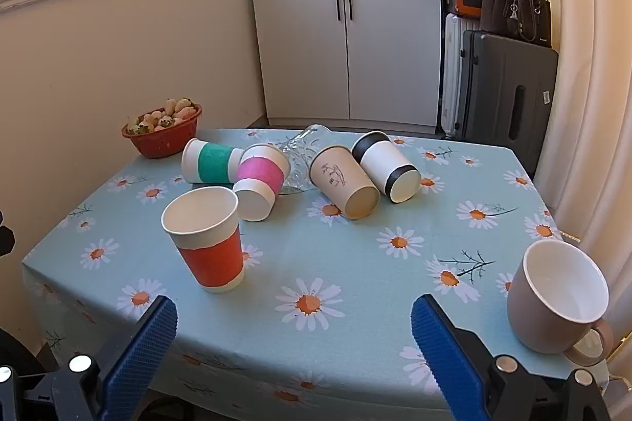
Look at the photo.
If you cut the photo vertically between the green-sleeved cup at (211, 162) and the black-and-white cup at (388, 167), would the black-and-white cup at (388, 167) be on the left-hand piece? no
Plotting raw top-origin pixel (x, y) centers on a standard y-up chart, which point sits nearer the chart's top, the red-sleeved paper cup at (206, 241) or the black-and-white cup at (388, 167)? the red-sleeved paper cup
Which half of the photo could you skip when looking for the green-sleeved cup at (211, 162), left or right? right
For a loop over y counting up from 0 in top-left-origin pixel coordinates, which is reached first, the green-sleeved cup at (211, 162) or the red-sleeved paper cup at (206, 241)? the green-sleeved cup
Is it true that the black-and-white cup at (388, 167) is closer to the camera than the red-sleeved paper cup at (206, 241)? no
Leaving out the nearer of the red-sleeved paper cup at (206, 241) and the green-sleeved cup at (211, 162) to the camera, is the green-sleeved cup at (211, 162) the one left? yes
